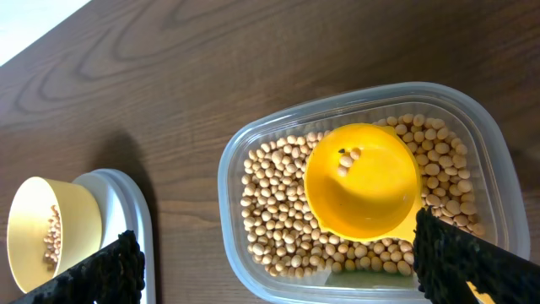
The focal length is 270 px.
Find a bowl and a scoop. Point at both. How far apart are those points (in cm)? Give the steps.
Bowl: pixel (25, 220), depth ≈ 31.0 cm
Scoop: pixel (366, 202), depth ≈ 17.2 cm
Offset across the image ≈ 34.2 cm
Depth offset = 31.0 - 17.2 = 13.8 cm
Distance = sqrt(offset across the image^2 + depth offset^2) = sqrt(34.2^2 + 13.8^2) = 36.9 cm
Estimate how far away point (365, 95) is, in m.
0.16
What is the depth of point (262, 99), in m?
0.26
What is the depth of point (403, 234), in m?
0.14
